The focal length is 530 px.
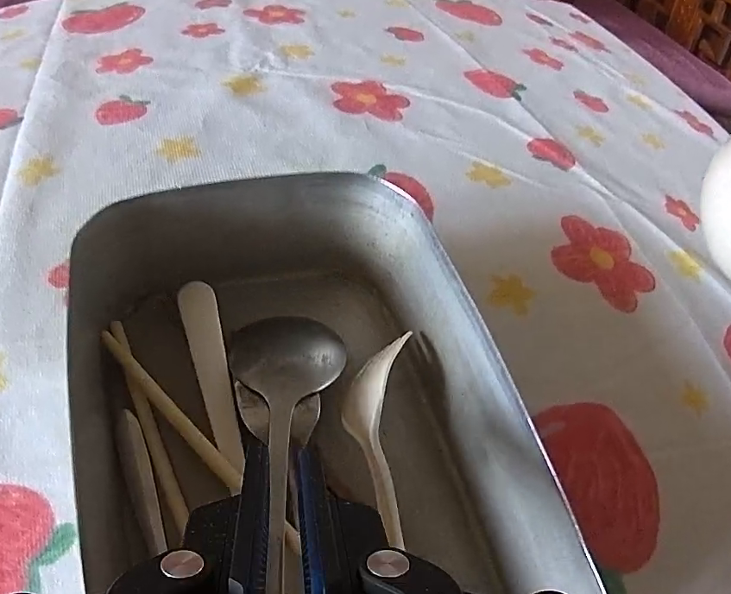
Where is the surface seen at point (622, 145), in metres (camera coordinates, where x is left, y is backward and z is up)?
(-0.210, -0.381, 0.122)

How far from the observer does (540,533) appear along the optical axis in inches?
5.37

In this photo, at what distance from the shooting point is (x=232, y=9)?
43.1 cm

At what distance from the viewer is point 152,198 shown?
172 millimetres

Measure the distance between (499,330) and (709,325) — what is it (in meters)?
0.15

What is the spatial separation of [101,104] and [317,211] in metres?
0.20

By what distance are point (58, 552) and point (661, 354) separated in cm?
27.9

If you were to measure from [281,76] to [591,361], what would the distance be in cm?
27.1

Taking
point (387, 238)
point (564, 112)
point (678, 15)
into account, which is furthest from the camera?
point (678, 15)

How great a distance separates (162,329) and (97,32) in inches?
13.42

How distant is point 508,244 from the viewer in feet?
0.89

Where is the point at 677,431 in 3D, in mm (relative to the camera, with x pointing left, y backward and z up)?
(-150, -215, -59)

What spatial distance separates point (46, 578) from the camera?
0.13 meters

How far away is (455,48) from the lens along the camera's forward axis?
1.436 ft

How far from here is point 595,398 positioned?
218 millimetres

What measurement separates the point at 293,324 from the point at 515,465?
10.0cm

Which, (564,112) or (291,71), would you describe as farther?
(564,112)

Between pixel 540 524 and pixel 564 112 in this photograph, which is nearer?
pixel 540 524

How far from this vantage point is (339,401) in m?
0.19

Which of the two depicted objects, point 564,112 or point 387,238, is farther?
point 564,112

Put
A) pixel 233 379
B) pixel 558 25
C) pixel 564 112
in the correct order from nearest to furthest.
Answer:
pixel 233 379 → pixel 564 112 → pixel 558 25

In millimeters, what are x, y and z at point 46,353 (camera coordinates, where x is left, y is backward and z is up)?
(126, -183, -22)

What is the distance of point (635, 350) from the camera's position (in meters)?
0.24
